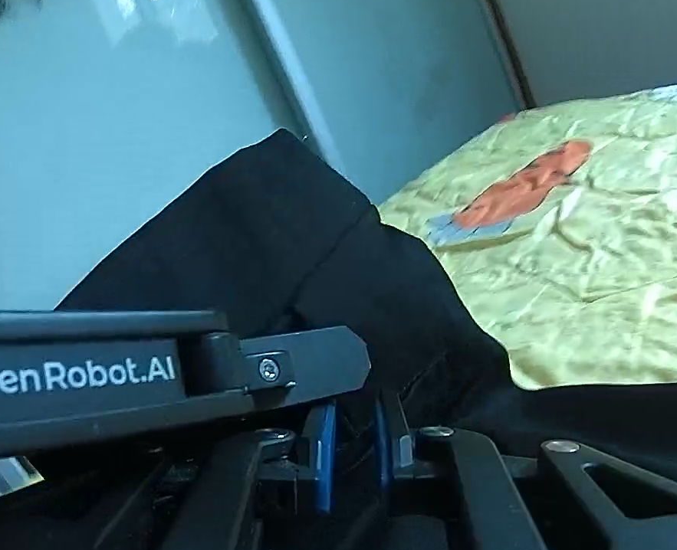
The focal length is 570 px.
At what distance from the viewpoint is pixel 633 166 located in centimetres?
49.2

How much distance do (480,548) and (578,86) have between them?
5.324 ft

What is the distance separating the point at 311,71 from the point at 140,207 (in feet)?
1.385

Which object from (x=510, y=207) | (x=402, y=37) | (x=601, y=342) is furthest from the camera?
(x=402, y=37)

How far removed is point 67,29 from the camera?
2.600 ft

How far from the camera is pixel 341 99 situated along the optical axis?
1102 mm

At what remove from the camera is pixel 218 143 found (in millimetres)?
973

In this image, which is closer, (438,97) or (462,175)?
(462,175)

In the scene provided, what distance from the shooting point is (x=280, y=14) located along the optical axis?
39.75 inches

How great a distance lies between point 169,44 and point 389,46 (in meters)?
0.507

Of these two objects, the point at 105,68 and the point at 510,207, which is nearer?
the point at 510,207

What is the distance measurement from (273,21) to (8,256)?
0.610 meters

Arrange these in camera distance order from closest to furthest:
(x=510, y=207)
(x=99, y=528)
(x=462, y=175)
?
(x=99, y=528) < (x=510, y=207) < (x=462, y=175)

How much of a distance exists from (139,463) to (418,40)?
4.333ft

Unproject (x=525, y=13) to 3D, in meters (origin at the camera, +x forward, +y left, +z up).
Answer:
(1.424, -0.517, 0.732)

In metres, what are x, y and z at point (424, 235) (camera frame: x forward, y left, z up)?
(0.523, -0.079, 0.036)

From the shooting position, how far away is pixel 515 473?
8.5 centimetres

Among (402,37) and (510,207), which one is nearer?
(510,207)

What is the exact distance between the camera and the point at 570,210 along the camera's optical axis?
45.7cm

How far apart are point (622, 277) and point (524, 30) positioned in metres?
1.353

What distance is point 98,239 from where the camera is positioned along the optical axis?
33.27 inches

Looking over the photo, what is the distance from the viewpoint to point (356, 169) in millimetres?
1122

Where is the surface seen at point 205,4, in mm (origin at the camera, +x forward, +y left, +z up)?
(946, 246, 493)
